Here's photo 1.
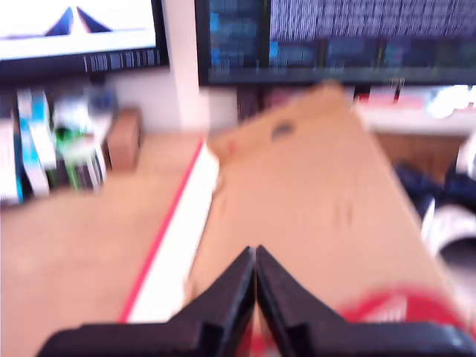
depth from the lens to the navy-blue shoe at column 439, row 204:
29.1 cm
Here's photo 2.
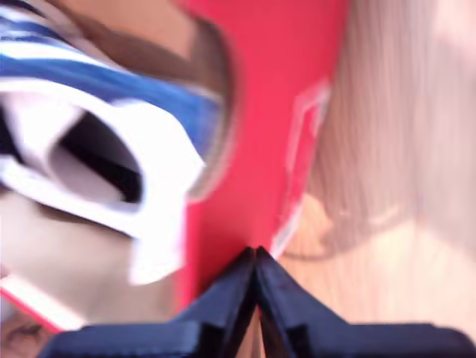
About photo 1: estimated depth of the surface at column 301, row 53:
45.9 cm
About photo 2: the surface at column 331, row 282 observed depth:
21.4 cm
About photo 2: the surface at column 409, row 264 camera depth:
18.2 cm
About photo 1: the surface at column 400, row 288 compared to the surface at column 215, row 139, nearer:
the surface at column 400, row 288
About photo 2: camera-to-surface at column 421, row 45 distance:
13.5 cm
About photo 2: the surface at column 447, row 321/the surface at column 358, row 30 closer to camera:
the surface at column 358, row 30
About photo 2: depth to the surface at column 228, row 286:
9.8 cm
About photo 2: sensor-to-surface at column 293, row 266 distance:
22.4 cm
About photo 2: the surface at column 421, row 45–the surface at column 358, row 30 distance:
2.6 cm
